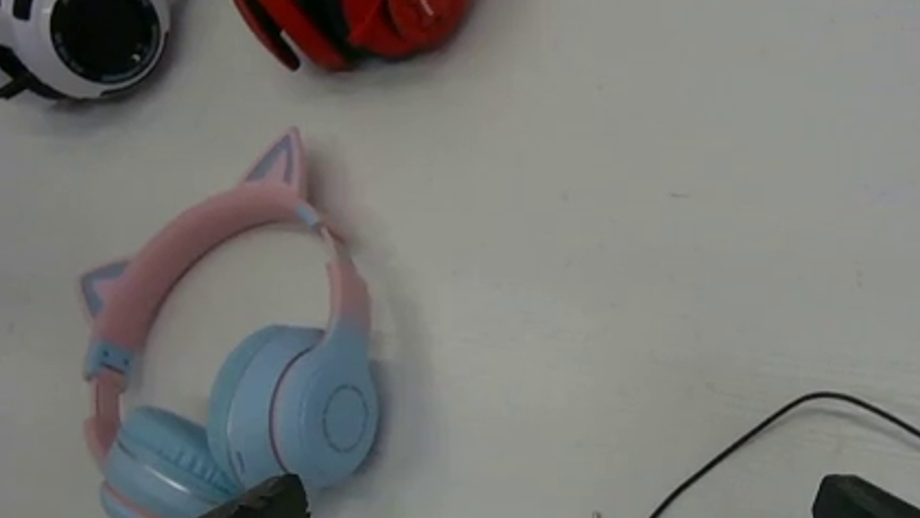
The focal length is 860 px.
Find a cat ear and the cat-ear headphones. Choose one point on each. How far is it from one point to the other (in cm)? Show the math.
Cat ear: at (278, 167), depth ≈ 50.1 cm
Cat-ear headphones: at (291, 411), depth ≈ 39.4 cm
Difference in the image plane ≈ 14.2 cm
Depth difference = 50.1 - 39.4 = 10.7 cm
Total distance = √(difference in the image plane² + depth difference²) = √(14.2² + 10.7²) = 17.8 cm
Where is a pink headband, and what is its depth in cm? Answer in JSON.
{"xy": [123, 293], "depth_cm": 50.4}
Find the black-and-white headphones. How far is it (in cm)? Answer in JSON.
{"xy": [49, 9], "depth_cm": 49.9}
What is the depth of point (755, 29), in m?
0.438
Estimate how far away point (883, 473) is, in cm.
36.5
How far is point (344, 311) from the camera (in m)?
0.429
